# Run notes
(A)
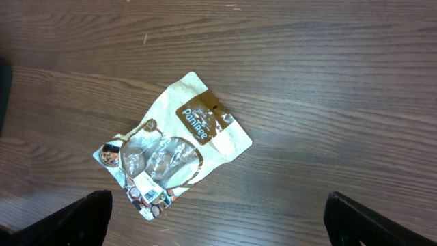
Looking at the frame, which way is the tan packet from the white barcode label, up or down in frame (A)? up
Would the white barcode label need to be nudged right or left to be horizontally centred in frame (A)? right
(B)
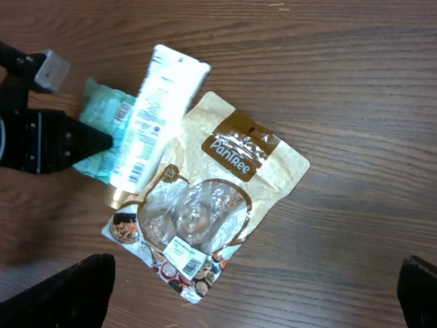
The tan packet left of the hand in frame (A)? yes
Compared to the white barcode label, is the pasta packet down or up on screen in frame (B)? up
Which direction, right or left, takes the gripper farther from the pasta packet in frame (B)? right
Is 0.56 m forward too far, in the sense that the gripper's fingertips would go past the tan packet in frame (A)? yes
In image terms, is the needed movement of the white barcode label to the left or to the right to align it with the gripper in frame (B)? right
